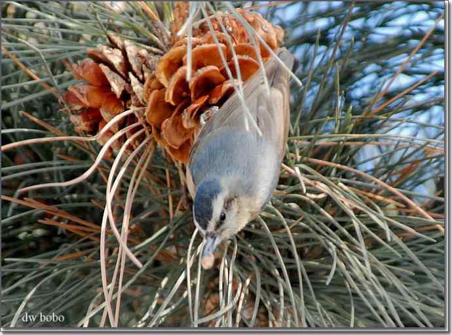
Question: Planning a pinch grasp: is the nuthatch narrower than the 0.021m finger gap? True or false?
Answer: False

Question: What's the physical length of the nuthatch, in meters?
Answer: I'd put the nuthatch at 0.110m.

